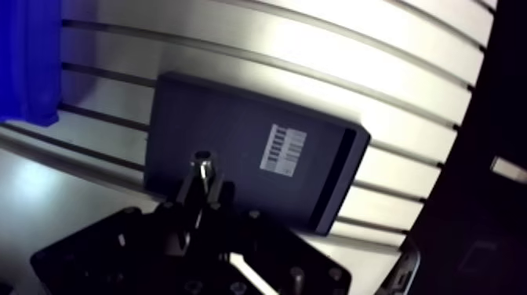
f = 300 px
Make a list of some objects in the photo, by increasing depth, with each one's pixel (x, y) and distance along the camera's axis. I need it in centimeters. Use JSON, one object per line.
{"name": "blue plastic bin", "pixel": [30, 30], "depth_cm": 21.0}
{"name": "dark gray box", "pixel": [296, 165], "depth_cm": 31.4}

